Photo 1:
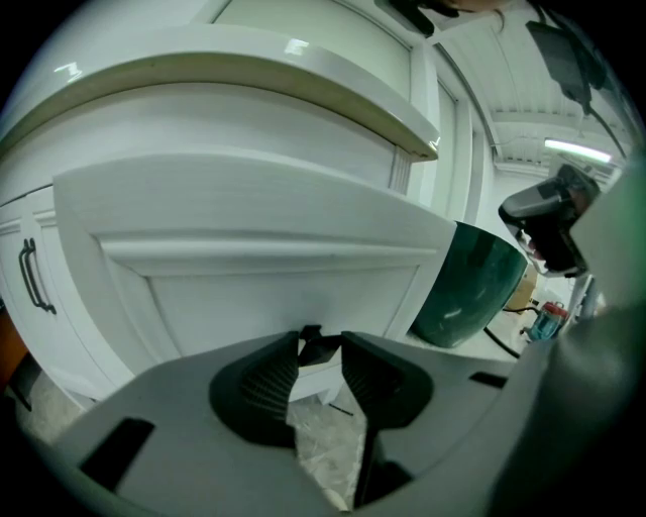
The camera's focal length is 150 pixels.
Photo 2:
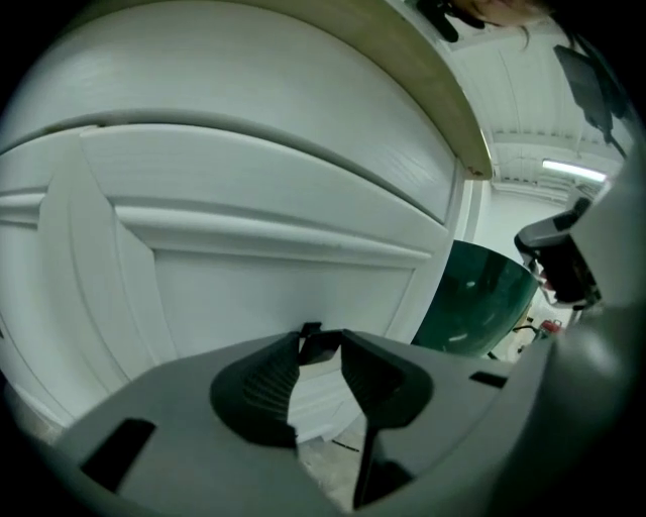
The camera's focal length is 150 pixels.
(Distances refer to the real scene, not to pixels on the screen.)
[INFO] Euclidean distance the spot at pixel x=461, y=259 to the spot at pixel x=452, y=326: 39 centimetres
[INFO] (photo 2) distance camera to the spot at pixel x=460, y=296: 50 centimetres
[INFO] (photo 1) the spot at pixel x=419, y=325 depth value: 75 centimetres
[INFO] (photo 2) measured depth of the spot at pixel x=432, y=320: 63 centimetres
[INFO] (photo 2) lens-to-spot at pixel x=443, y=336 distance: 60 centimetres
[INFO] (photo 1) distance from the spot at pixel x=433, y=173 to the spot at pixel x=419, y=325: 109 centimetres
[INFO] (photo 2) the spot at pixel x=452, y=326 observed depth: 57 centimetres
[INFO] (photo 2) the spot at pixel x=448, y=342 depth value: 59 centimetres
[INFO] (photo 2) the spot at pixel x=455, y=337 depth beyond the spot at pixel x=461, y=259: 14 centimetres
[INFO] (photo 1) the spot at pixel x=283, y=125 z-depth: 12 centimetres
